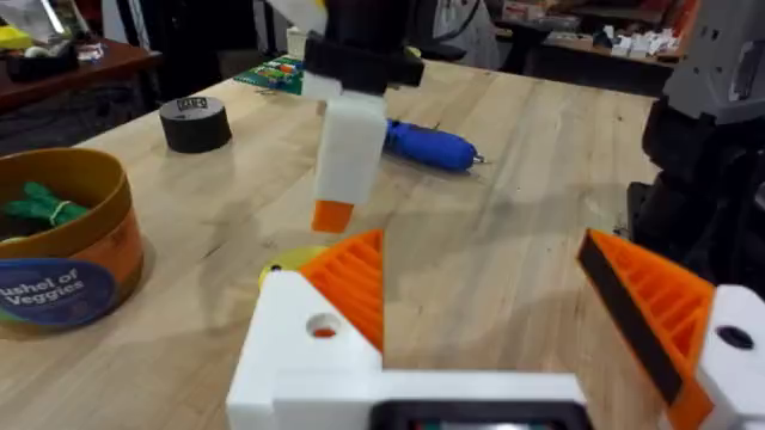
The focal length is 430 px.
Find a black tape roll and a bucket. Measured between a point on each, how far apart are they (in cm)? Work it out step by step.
Black tape roll: at (195, 123), depth ≈ 57.1 cm
Bucket: at (66, 257), depth ≈ 30.5 cm
Offset in the image plane ≈ 15.4 cm
Depth offset = 57.1 - 30.5 = 26.6 cm
Total distance = √(offset in the image plane² + depth offset²) = √(15.4² + 26.6²) = 30.7 cm
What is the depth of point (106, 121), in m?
2.72
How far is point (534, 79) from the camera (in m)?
0.90
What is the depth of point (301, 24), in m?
0.24
